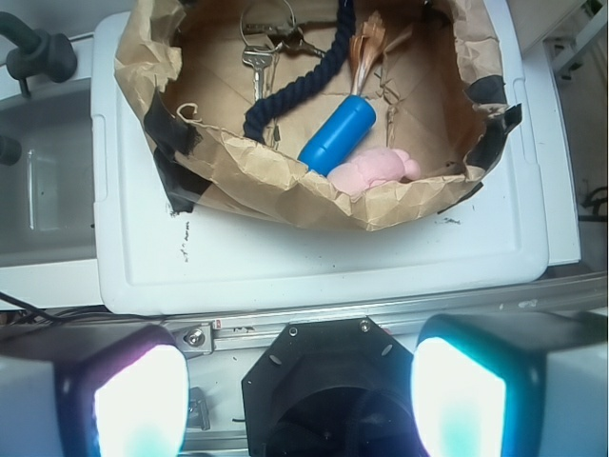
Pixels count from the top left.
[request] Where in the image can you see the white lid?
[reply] column 314, row 257
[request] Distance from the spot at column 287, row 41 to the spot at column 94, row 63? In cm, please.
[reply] 18.3 centimetres
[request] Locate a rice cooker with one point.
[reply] not in view
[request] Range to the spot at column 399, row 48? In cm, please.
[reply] 27.2 centimetres
